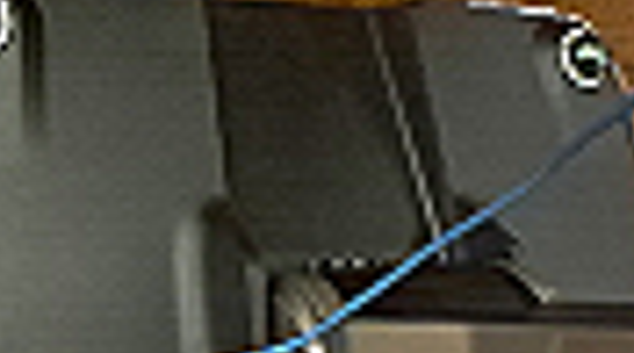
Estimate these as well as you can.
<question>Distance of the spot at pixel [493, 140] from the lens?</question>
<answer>Approximately 57.7 cm.</answer>
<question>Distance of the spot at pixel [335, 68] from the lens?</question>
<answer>Approximately 55.7 cm.</answer>
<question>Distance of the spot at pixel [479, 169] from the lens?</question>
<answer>Approximately 56.0 cm.</answer>
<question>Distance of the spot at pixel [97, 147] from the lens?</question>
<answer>Approximately 41.7 cm.</answer>
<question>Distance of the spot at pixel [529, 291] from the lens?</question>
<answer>Approximately 42.2 cm.</answer>
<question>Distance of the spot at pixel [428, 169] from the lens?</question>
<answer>Approximately 55.5 cm.</answer>
